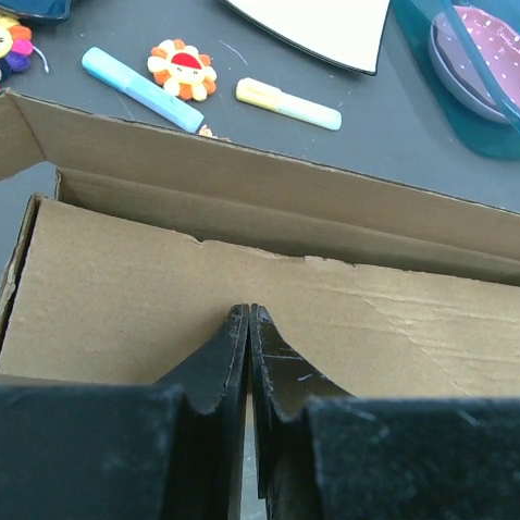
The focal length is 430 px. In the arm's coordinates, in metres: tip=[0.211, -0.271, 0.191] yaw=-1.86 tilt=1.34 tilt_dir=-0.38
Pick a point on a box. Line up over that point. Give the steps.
Box: pixel (409, 291)
Going straight down, the gripper lands at: (161, 392)
Gap right in the picture ~ 0.073 m
Gap up in the picture ~ 0.020 m
Picture right, in the arm's axes = (cos(yaw), sin(yaw)) = (cos(-1.86), sin(-1.86)) = (-0.285, -0.958)
Picture up, in the arm's axes = (-sin(yaw), cos(yaw)) = (0.958, -0.285)
Move = gap right * picture right + gap up * picture up = 0.073 * (-0.285, -0.958) + 0.020 * (0.958, -0.285) = (-0.002, -0.076) m
Goal = tip + move = (0.211, -0.271) + (-0.002, -0.076) = (0.209, -0.347) m
Distance to move = sqrt((-0.002)**2 + (-0.076)**2) = 0.076 m
Lined up to begin with (within 0.02 m)? 0.076 >= 0.02, so no
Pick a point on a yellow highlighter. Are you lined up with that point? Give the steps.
Yellow highlighter: pixel (262, 95)
Going straight down, the gripper lands at: (161, 392)
Gap right in the picture ~ 0.073 m
Gap up in the picture ~ 0.294 m
Picture right, in the arm's axes = (cos(yaw), sin(yaw)) = (cos(-1.86), sin(-1.86)) = (-0.285, -0.958)
Picture up, in the arm's axes = (-sin(yaw), cos(yaw)) = (0.958, -0.285)
Move = gap right * picture right + gap up * picture up = 0.073 * (-0.285, -0.958) + 0.294 * (0.958, -0.285) = (0.261, -0.154) m
Goal = tip + move = (0.211, -0.271) + (0.261, -0.154) = (0.472, -0.425) m
Distance to move = sqrt(0.261**2 + (-0.154)**2) = 0.303 m
Lined up (within 0.02 m)? 0.303 >= 0.02, so no
